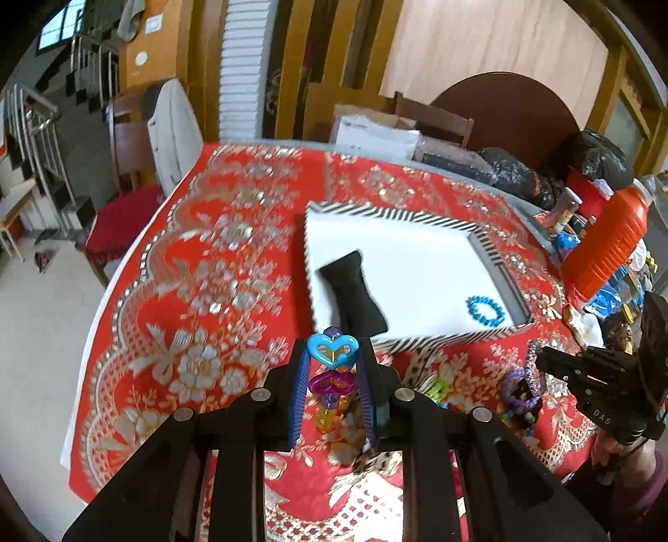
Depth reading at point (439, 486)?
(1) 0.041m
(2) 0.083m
(1) 0.041m
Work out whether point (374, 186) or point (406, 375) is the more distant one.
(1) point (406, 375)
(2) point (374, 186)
(2) point (374, 186)
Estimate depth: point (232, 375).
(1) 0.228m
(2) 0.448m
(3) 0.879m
(1) 0.228m
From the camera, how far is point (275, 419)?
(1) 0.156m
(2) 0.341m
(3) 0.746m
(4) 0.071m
(4) 0.071m
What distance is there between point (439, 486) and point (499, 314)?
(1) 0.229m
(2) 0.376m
(2) 0.376m
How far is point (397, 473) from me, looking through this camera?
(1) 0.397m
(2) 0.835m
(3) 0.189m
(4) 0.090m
(3) 0.189m
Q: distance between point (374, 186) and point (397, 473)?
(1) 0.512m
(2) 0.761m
(1) 0.512m
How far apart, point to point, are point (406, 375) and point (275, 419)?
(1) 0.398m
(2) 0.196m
(2) 0.196m
